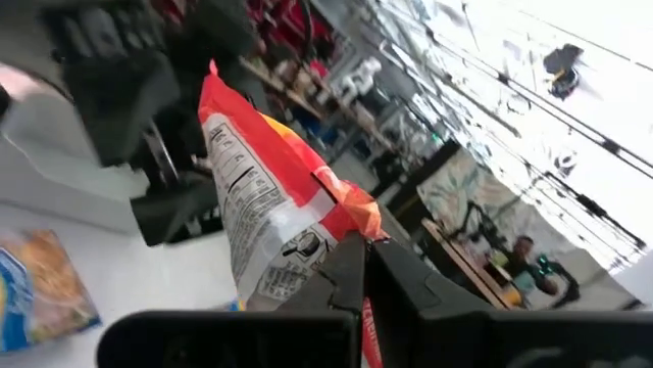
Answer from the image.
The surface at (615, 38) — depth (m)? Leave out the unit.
2.890
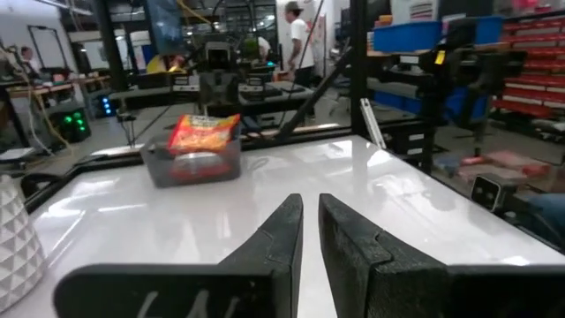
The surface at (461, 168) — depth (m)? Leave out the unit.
2.329
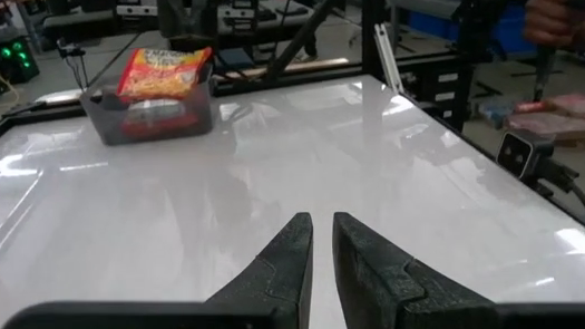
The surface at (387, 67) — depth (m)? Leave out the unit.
0.707
